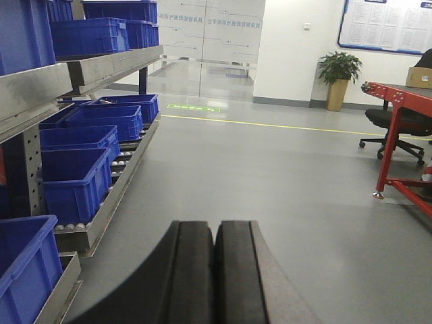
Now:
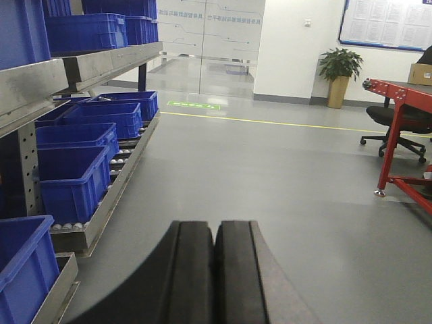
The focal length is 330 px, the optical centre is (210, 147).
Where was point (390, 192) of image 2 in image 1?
[389, 194]
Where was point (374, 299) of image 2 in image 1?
[372, 299]
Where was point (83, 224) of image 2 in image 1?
[85, 224]
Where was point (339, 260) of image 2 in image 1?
[337, 261]
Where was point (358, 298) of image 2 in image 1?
[357, 298]
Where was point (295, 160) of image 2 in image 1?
[295, 162]
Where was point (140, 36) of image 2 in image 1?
[141, 40]
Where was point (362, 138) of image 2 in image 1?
[361, 140]
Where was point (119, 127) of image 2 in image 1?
[120, 129]
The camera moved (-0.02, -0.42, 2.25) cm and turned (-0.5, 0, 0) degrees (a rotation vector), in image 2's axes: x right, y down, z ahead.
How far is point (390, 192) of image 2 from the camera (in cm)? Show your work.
Same point in image 1: (389, 194)
Lens distortion: small
Corrected for the turn = (389, 194) rotated by (0.5, 0, 0) degrees = (389, 191)
Disparity in x = 389 - 390 = -1 px, too small to triangulate
Depth ≈ 242.3 cm
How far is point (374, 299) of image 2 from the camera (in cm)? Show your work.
Same point in image 1: (372, 299)
Lens distortion: small
Corrected for the turn = (372, 299) rotated by (0.5, 0, 0) degrees = (371, 296)
Disparity in x = 371 - 374 = -3 px, too small to triangulate
Depth ≈ 142.1 cm
